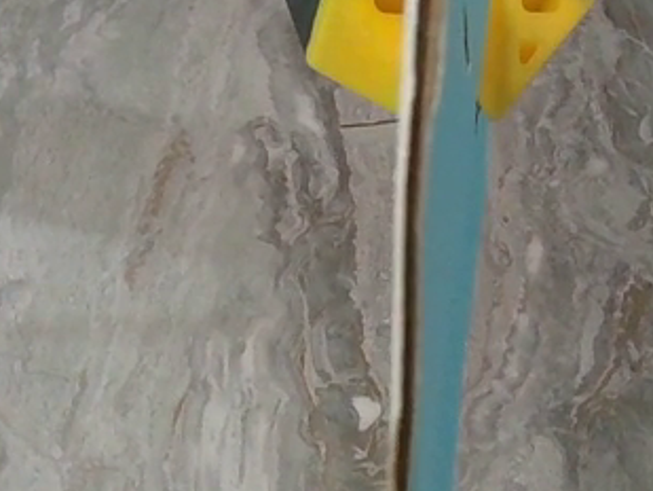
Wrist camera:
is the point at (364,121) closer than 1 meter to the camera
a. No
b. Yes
b.
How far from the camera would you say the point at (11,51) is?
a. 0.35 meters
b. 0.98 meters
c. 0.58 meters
c.
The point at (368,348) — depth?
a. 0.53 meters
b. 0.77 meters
a.
